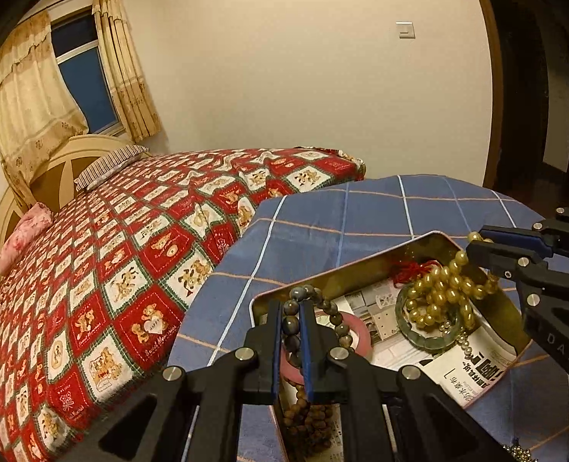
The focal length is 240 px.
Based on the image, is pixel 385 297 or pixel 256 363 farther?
pixel 385 297

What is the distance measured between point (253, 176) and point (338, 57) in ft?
3.71

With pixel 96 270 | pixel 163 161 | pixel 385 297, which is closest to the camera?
pixel 385 297

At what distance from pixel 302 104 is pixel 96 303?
1555 mm

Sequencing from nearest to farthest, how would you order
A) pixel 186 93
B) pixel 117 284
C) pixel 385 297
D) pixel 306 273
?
pixel 385 297 → pixel 306 273 → pixel 117 284 → pixel 186 93

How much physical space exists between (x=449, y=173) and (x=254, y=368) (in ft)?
4.75

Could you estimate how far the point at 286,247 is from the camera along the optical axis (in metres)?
0.29

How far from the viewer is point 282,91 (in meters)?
1.44

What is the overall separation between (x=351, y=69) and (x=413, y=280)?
4.413 ft

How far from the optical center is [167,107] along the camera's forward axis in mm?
1868

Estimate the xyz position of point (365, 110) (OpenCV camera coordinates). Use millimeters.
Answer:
(469, -714, 1197)

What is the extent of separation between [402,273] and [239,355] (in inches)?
7.66

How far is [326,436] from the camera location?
10.9cm

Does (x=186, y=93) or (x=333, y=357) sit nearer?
(x=333, y=357)

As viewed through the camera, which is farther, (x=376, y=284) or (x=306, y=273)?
(x=306, y=273)

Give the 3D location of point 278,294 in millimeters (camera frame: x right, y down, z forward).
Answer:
(-5, 53, 193)

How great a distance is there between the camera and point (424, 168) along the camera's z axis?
117.6 centimetres

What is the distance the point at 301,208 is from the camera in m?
0.33

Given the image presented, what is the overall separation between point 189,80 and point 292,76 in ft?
4.01

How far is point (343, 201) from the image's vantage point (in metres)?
0.34

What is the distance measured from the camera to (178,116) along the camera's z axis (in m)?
2.00

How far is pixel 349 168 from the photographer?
20.31 inches

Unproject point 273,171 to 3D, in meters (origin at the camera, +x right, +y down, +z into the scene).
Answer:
(-0.023, -0.131, 0.503)
